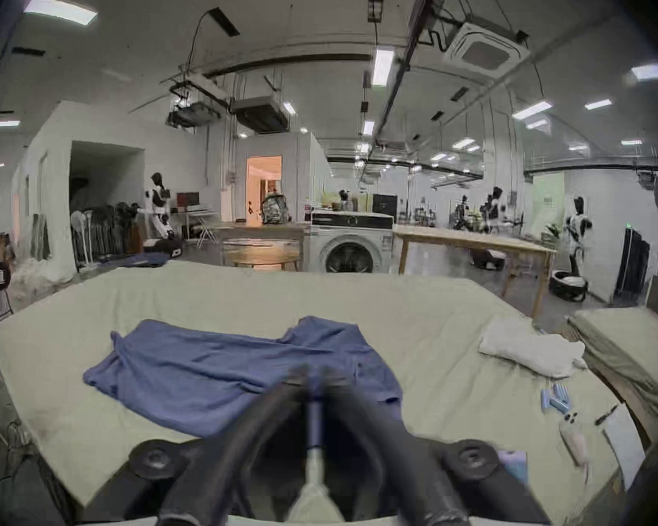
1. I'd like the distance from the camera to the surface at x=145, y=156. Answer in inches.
roughly 141.6 inches
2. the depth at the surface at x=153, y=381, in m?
roughly 0.324 meters
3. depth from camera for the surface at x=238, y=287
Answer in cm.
roughly 85.8 centimeters
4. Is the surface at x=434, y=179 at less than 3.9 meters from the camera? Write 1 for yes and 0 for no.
0
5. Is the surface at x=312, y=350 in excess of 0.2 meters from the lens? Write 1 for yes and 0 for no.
1
